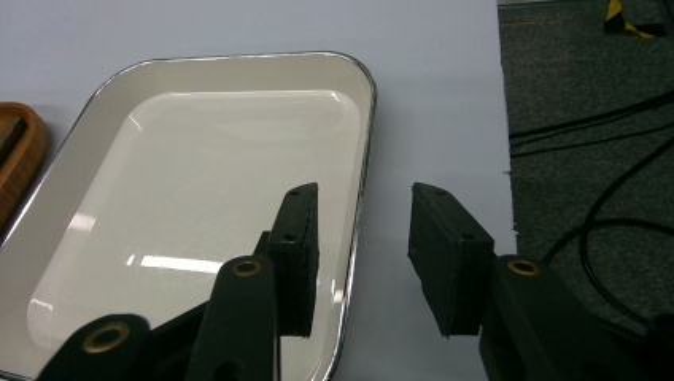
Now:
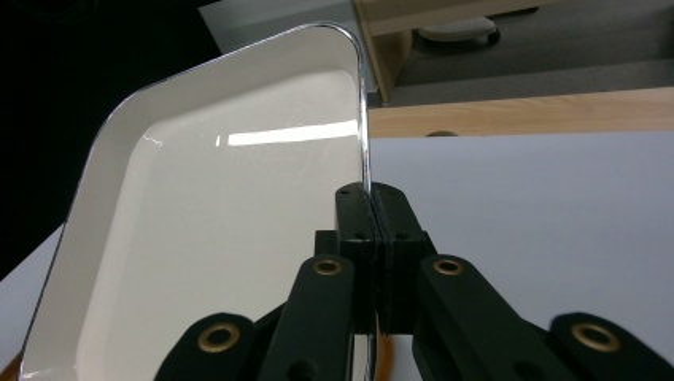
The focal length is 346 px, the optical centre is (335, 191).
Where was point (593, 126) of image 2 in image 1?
out of view
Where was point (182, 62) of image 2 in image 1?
out of view
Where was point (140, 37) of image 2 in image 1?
out of view
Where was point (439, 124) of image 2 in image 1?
out of view
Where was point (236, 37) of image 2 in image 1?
out of view
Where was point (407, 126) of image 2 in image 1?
out of view
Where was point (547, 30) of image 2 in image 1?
out of view
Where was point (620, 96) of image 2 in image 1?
out of view
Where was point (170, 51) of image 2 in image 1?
out of view
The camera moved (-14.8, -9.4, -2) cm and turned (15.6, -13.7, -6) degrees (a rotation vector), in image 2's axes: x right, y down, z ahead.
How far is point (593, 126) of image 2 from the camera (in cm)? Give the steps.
In image 1: out of view, so can't triangulate
Depth by eye ~ 35.5 cm
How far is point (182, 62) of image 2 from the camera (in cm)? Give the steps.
In image 1: out of view, so can't triangulate
Depth by eye ~ 136.9 cm
